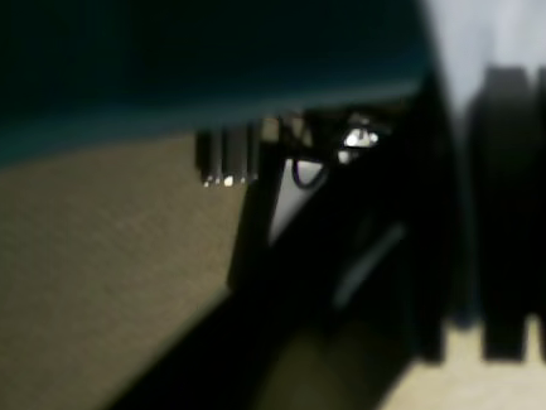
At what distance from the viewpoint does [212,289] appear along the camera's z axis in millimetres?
964

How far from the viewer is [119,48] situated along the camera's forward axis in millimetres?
129

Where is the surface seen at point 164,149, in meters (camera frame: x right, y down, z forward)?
(-0.120, -0.068, 0.905)

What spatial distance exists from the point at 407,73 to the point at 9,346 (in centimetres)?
86.7

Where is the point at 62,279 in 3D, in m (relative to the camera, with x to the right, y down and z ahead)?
(-0.230, 0.085, 0.921)

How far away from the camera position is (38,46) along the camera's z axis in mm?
127

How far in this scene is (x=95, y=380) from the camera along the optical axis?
96.2 cm

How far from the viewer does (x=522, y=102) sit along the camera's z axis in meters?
0.097

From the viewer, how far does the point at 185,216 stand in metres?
0.933

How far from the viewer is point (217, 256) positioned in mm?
955

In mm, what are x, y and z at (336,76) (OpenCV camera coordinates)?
(13, -26, 139)

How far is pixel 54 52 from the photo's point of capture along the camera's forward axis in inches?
5.01

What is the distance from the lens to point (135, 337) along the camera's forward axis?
95.9cm

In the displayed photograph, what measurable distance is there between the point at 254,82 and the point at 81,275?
82.4cm
